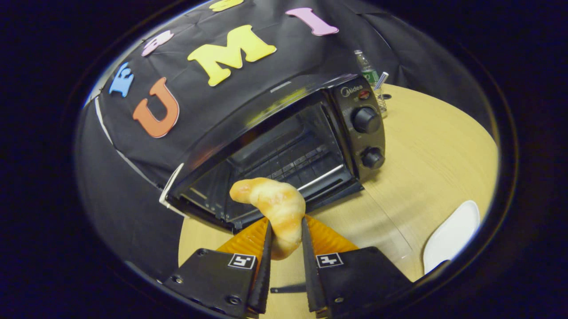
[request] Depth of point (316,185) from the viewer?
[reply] The depth is 23.3 centimetres.
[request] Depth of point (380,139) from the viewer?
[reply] The depth is 17.9 centimetres.
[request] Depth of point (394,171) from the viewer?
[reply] The depth is 22.0 centimetres.
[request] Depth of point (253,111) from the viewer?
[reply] The depth is 21.0 centimetres.
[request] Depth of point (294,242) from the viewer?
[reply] The depth is 11.0 centimetres.
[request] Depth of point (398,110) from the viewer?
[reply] The depth is 31.5 centimetres.
